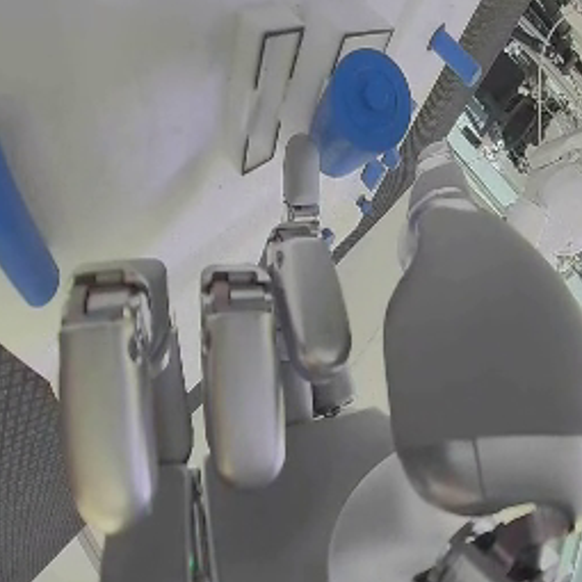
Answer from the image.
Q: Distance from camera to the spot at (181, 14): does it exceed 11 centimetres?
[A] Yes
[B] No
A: B
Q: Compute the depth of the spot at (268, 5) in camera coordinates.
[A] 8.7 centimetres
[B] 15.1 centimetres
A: A
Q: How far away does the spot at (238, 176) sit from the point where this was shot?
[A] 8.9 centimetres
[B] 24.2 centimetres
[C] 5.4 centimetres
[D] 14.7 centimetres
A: D
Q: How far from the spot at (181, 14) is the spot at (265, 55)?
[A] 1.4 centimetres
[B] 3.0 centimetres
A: B
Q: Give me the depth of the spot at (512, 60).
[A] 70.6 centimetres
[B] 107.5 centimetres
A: B
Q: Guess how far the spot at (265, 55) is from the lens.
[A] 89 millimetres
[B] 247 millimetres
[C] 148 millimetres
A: A
